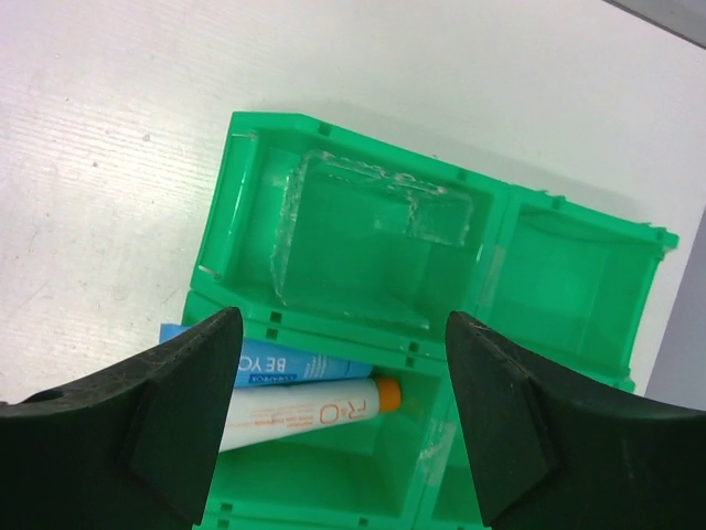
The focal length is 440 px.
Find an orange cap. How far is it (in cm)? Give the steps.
Position in the image: (388, 389)
Endpoints: (386, 378), (391, 411)
Span in pixels = √((391 − 386)² + (411 − 378)²) = 33 px
True span ≈ 2.5 cm
Depth = focal length × true span ÷ span in pixels = 440 × 2.5 ÷ 33 = 33.3 cm
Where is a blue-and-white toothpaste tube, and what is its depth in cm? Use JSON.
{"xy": [268, 363], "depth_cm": 28.4}
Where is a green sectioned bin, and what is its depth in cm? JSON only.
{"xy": [346, 240], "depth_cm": 33.3}
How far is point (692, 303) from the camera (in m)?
0.432
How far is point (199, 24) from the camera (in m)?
0.295
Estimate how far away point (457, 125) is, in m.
0.344
